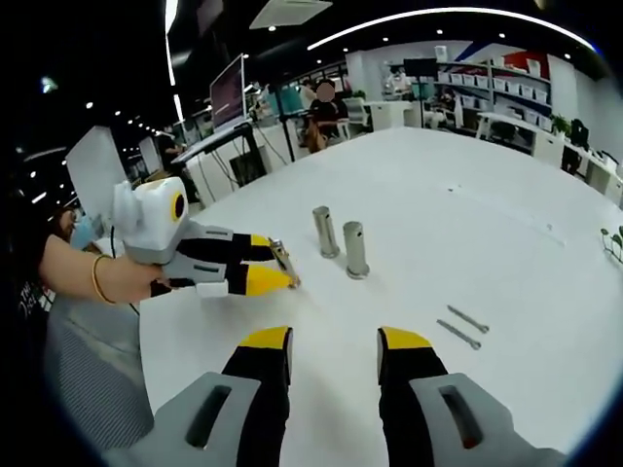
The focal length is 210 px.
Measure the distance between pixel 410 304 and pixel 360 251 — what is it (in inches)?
2.98

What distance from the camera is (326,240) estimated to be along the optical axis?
0.251m

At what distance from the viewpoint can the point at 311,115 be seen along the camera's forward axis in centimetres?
208.3

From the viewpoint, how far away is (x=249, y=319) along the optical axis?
0.689 ft

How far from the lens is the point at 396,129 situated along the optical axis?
0.847 metres

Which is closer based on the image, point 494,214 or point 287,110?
point 494,214

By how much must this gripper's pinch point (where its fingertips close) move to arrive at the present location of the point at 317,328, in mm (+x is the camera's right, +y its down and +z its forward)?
(-11, 28, 64)

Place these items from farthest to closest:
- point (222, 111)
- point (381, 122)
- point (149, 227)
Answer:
point (381, 122), point (222, 111), point (149, 227)

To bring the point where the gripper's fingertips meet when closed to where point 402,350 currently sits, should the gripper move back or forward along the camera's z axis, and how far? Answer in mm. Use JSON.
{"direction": "back", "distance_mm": 54}

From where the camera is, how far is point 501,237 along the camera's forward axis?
22.0 cm

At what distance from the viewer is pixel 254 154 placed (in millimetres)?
782

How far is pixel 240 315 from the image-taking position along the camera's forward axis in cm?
21.5

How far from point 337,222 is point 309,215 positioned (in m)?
0.060

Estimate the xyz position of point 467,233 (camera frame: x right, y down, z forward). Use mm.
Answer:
(205, -5, 244)

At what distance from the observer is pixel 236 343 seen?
186mm

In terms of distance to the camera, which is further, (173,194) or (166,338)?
(166,338)

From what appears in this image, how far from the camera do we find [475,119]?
3.181 m

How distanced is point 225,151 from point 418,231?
6.773 feet

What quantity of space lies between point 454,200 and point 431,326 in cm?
24.9

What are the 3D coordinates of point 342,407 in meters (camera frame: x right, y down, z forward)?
(0.014, 0.137, 0.124)

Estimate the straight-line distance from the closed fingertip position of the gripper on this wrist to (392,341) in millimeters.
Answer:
54

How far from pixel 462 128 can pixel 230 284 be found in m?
4.811

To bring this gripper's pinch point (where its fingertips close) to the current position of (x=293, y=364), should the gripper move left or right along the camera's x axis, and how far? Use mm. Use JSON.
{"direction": "left", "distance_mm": 33}

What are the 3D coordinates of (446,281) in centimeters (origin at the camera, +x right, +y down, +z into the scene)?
(13.5, 4.9, 19.7)

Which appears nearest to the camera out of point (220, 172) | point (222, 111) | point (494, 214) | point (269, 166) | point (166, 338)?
point (166, 338)

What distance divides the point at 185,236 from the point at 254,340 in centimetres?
16.1

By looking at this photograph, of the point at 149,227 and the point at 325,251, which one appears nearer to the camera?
the point at 149,227
